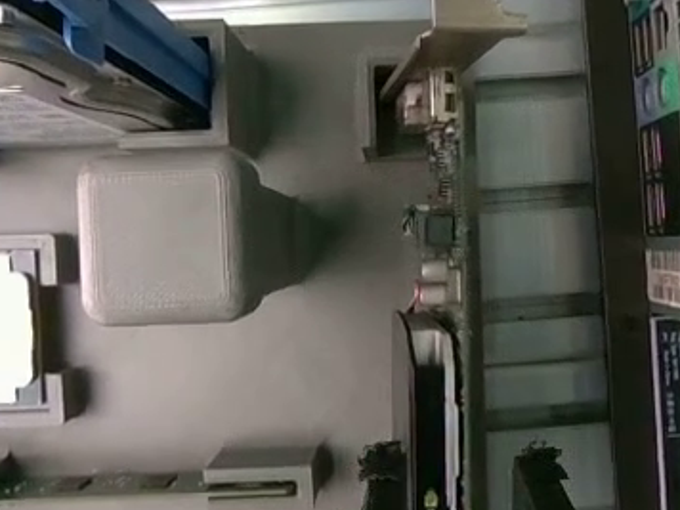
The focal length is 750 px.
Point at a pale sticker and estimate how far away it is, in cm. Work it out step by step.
Pixel: (671, 285)
Opposite edges: (668, 251), (668, 304)
Apparent span = 304 - 251 = 53 px
Physical span: about 1.7 cm
Depth = focal length * physical span / apparent span = 750 * 1.7 / 53 = 24.1 cm
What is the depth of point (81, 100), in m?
0.177
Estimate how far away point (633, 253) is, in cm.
25.5
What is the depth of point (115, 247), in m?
0.124
